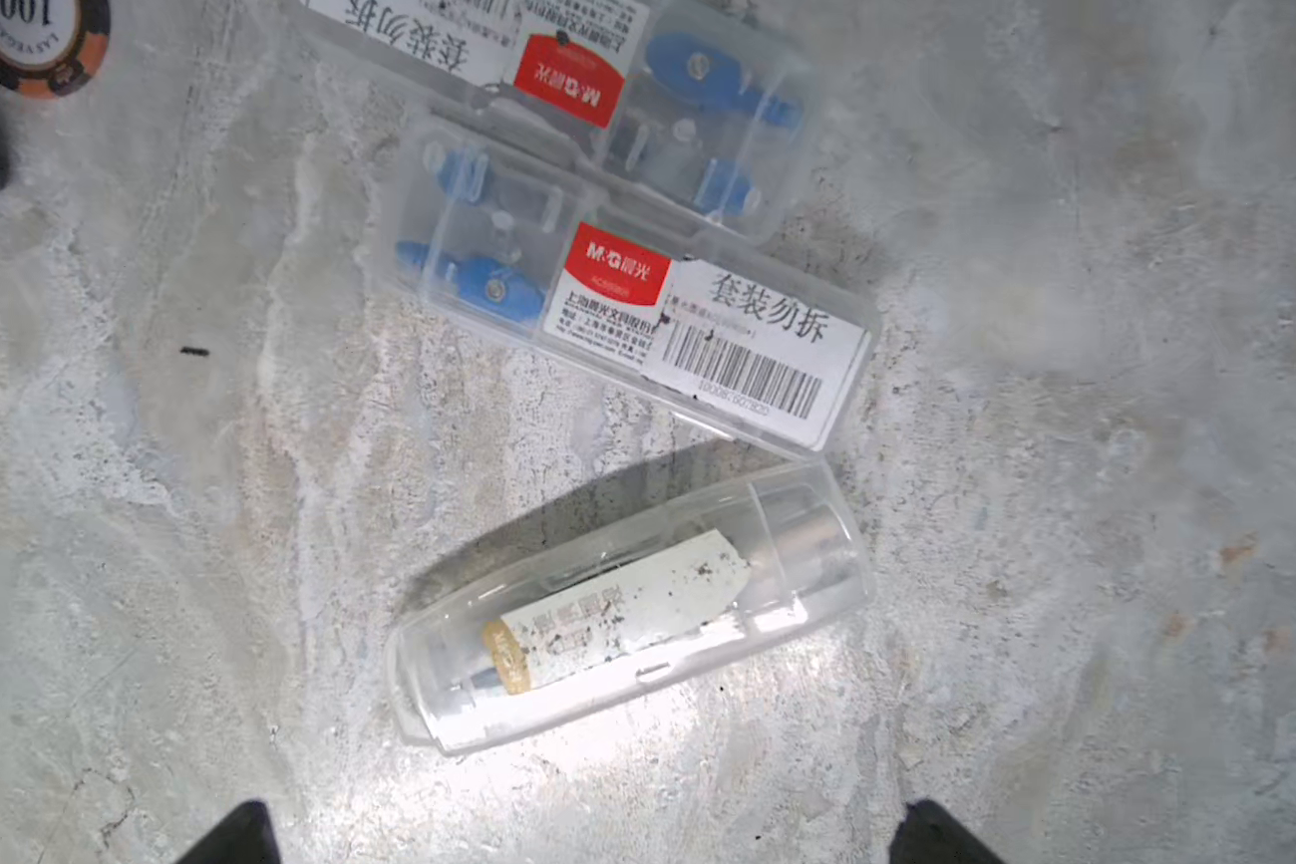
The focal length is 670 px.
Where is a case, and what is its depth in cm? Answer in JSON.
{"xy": [732, 568], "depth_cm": 17.5}
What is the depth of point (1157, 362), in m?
0.18
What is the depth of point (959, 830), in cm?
8.6
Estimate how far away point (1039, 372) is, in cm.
18.2
